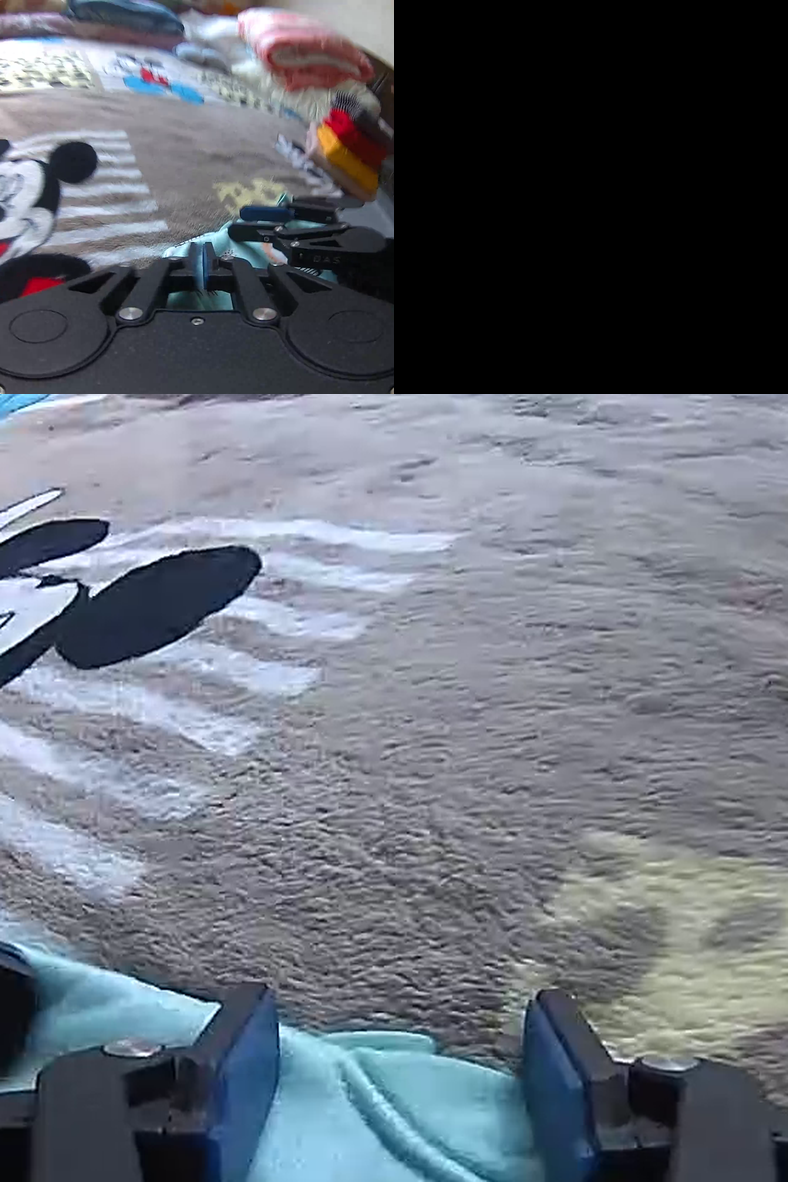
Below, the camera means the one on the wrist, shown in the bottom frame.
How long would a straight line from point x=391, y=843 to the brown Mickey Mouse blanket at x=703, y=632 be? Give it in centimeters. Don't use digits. nine centimetres
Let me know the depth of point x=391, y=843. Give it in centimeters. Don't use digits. twenty centimetres
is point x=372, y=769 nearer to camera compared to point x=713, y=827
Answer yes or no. no
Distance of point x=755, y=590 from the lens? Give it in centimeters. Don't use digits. twenty-five centimetres
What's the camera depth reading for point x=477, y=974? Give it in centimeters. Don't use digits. seventeen centimetres
